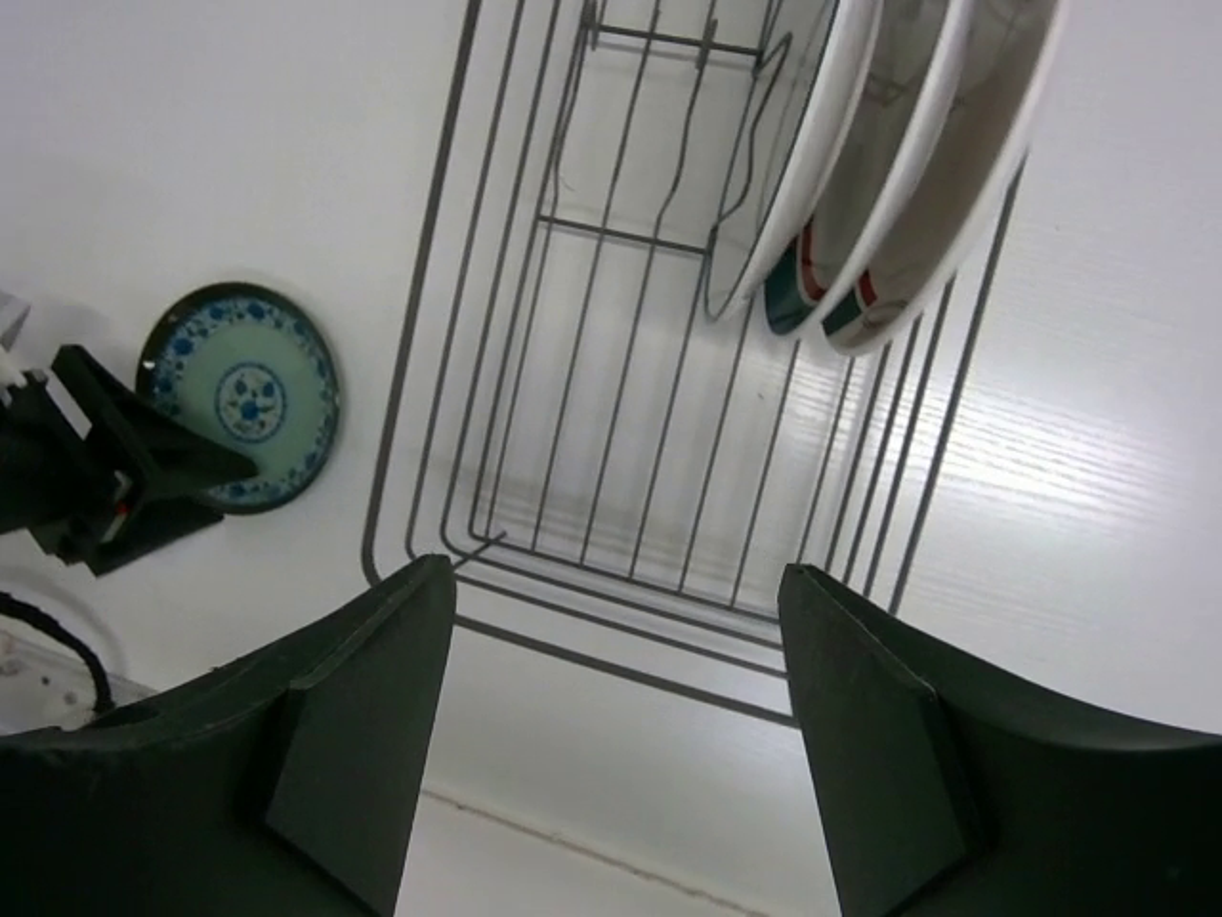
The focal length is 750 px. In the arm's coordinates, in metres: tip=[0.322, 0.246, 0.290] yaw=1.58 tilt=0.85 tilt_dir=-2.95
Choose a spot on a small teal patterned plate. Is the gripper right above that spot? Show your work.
Small teal patterned plate: at (235, 363)
Where the gripper would land: (720, 491)
Gap right in the image: about -0.319 m
Gap up in the image: about 0.084 m
Image right, in the arm's axes = (cos(yaw), sin(yaw)) = (cos(1.58), sin(1.58)) = (-0.009, 1.000)
Image up, in the arm's axes = (-sin(yaw), cos(yaw)) = (-1.000, -0.009)
Move = gap right * image right + gap up * image up = -0.319 * (-0.009, 1.000) + 0.084 * (-1.000, -0.009) = (-0.081, -0.320) m
Target = tip + move = (0.322, 0.246) + (-0.081, -0.320) = (0.241, -0.074) m
Length of the move = sqrt((-0.081)^2 + (-0.320)^2) = 0.330 m
Lined up (within 0.02 m)? 0.330 >= 0.02, so no
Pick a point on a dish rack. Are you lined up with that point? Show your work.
Dish rack: at (621, 463)
Where the gripper would land: (720, 491)
Gap right in the image: about -0.059 m
Gap up in the image: about 0.017 m
Image right, in the arm's axes = (cos(yaw), sin(yaw)) = (cos(1.58), sin(1.58)) = (-0.009, 1.000)
Image up, in the arm's axes = (-sin(yaw), cos(yaw)) = (-1.000, -0.009)
Move = gap right * image right + gap up * image up = -0.059 * (-0.009, 1.000) + 0.017 * (-1.000, -0.009) = (-0.016, -0.059) m
Target = tip + move = (0.322, 0.246) + (-0.016, -0.059) = (0.306, 0.187) m
Length of the move = sqrt((-0.016)^2 + (-0.059)^2) = 0.061 m
Lined up (within 0.02 m)? 0.061 >= 0.02, so no
